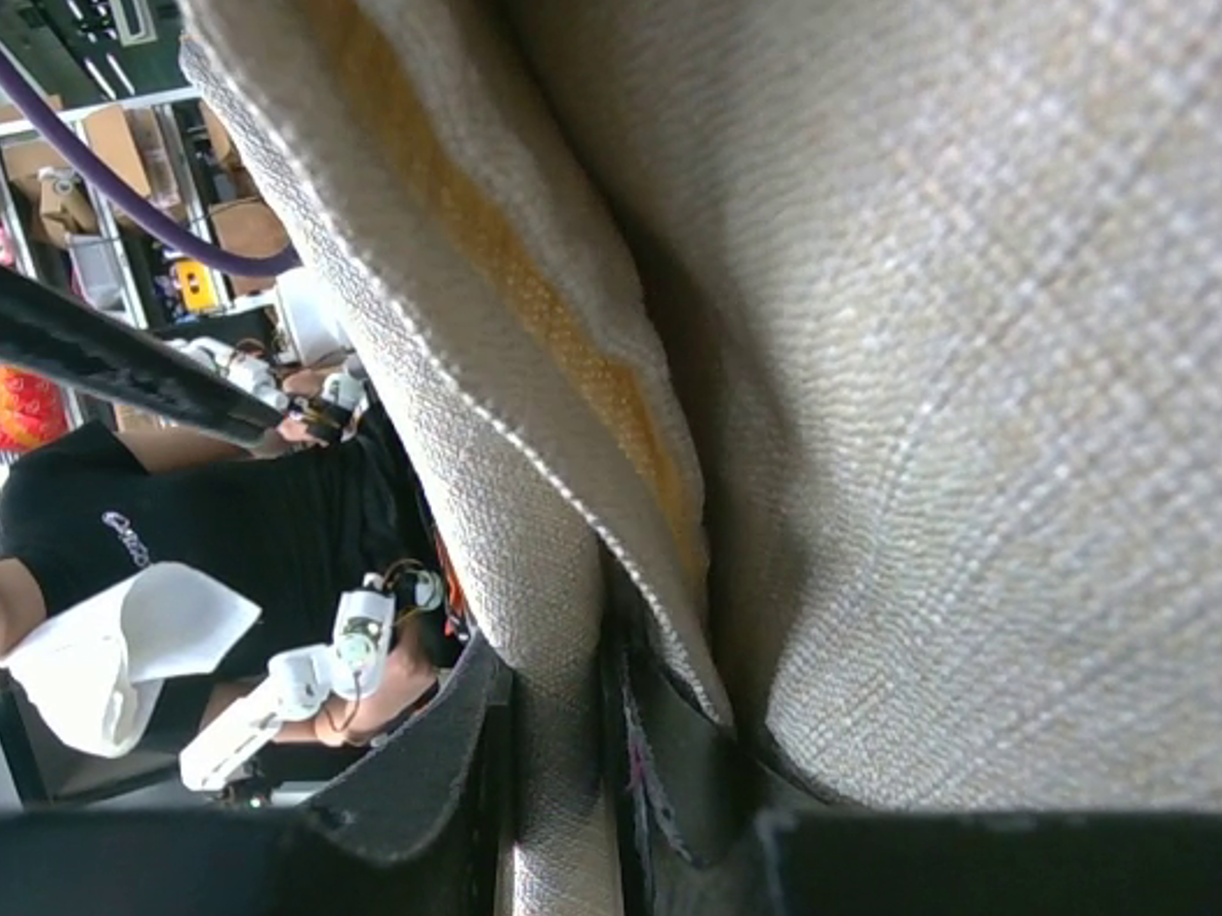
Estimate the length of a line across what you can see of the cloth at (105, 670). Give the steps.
Real size ≈ 21.1 cm
Opposite edges: (47, 721), (211, 580)
Size in pixels = √((211 − 47)² + (721 − 580)²) = 216 px
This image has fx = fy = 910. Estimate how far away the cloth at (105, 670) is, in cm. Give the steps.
Distance from the camera = focal length × real size / size in pixels = 910 × 21.1 / 216 = 88.9 cm
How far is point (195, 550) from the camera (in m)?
0.979
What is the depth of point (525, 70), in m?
0.097
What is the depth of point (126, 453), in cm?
102.0
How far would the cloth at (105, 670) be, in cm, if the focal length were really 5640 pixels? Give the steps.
Distance from the camera = focal length × real size / size in pixels = 5640 × 21.1 / 216 = 550.9 cm
